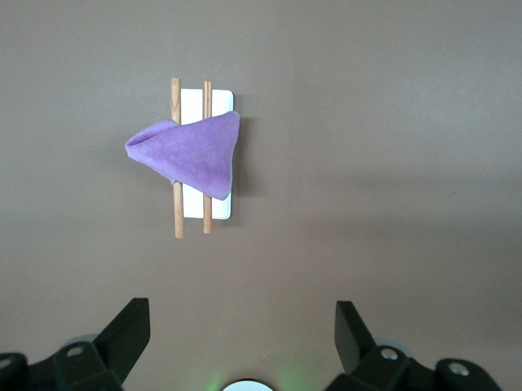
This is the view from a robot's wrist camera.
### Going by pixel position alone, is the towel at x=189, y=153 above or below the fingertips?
above

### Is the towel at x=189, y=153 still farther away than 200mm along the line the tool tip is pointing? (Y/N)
Y

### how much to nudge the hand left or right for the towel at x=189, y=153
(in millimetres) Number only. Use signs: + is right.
-97

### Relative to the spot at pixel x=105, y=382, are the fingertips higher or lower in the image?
higher

